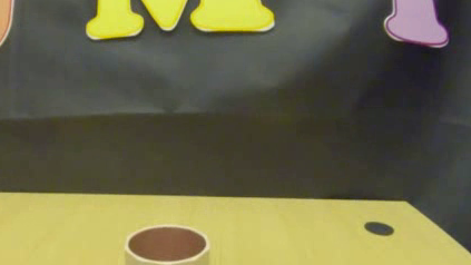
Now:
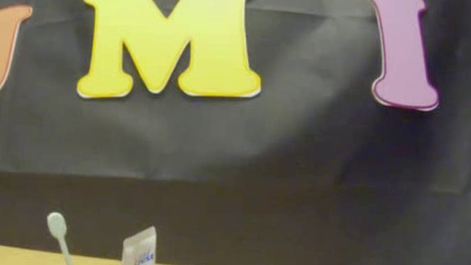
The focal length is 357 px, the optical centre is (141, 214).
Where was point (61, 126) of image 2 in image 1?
[73, 69]
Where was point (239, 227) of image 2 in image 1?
[262, 158]
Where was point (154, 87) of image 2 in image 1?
[166, 24]
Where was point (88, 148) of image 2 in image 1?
[104, 89]
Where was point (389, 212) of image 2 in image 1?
[404, 143]
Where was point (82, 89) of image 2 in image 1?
[92, 31]
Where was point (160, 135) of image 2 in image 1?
[177, 71]
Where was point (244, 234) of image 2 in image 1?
[267, 165]
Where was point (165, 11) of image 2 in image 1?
out of view
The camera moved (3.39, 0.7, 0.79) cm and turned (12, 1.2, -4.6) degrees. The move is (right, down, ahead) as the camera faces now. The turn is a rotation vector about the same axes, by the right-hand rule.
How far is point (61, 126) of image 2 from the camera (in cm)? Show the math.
In image 1: (73, 69)
Lens distortion: too large to triangulate
Depth ≈ 66.2 cm
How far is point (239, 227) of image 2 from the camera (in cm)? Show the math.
In image 1: (262, 158)
Lens distortion: too large to triangulate
Depth ≈ 61.4 cm
